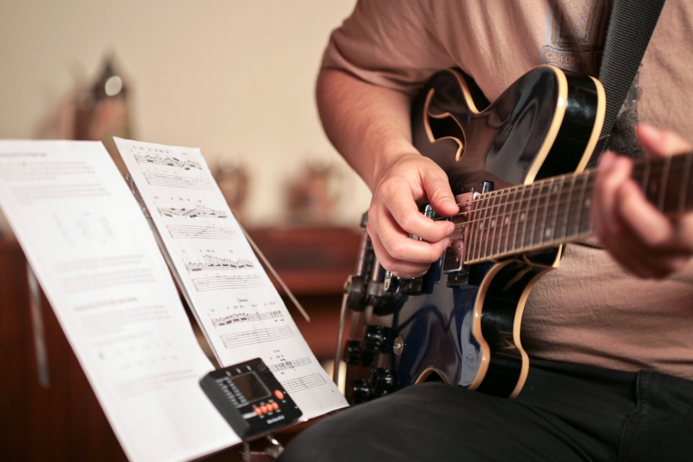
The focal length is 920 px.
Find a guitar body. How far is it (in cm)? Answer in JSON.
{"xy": [487, 287], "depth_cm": 81.8}
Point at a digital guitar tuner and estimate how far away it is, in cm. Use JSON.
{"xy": [250, 399], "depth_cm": 76.1}
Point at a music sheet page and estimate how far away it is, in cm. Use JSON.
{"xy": [225, 273], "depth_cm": 85.0}
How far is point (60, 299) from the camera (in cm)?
72.5
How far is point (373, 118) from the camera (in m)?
1.06
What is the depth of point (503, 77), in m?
0.94
